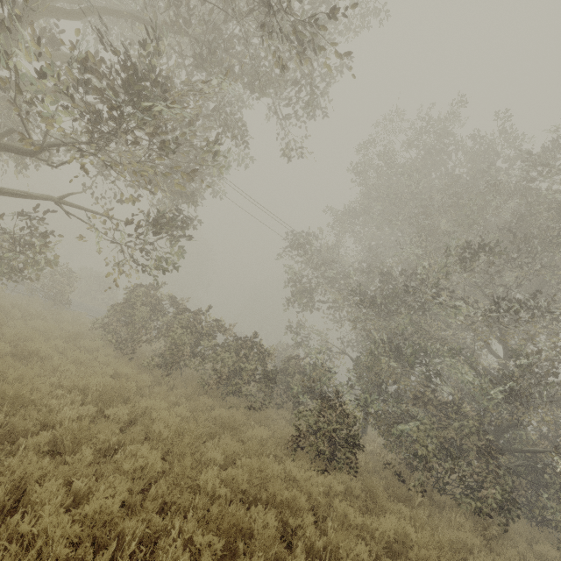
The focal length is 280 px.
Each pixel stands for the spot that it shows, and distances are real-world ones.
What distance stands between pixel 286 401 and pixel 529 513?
9.85 m

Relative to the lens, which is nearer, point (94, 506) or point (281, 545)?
point (94, 506)

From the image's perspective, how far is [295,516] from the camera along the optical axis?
17.1 ft

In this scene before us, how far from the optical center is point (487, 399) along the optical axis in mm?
7973

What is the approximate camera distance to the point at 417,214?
40.0 ft

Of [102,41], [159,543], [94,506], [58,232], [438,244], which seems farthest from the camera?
[58,232]

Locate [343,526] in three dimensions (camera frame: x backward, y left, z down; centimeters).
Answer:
(-579, -129, 507)

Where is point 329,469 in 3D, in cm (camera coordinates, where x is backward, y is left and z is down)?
(-874, -152, 589)

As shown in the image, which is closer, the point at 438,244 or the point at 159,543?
the point at 159,543

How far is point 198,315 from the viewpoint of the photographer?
12.5 meters

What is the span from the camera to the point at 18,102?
217 inches

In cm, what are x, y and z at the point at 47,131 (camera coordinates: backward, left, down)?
(-587, 487, -311)

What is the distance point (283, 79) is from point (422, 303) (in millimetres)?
7923

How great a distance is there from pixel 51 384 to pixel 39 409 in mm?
844

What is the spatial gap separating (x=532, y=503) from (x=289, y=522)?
34.8 ft

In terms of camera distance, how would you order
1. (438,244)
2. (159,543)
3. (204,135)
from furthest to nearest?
(438,244) > (204,135) > (159,543)

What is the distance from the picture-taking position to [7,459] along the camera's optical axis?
432 cm

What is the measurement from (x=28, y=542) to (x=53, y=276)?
1760 cm

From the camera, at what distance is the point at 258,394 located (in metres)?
14.6

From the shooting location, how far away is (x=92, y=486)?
13.2ft

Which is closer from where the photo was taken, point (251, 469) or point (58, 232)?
point (251, 469)

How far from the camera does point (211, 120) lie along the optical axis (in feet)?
28.1
